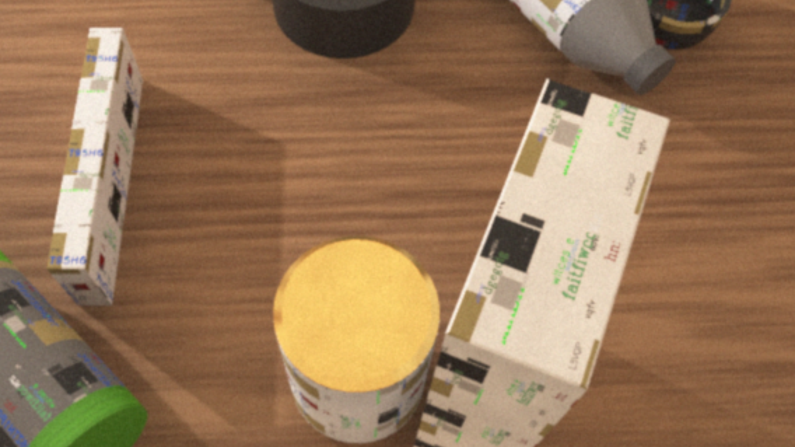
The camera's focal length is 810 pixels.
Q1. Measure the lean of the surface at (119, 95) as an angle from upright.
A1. 1°

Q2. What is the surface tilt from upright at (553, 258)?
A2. 90°

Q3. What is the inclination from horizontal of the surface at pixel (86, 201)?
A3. 1°

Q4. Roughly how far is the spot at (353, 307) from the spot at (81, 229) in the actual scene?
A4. 0.172 m

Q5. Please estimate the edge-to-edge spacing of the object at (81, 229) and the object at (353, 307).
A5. 0.114 m

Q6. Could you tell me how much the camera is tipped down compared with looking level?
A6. 63°

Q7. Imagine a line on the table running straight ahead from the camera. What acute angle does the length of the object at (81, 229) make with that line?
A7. 6°

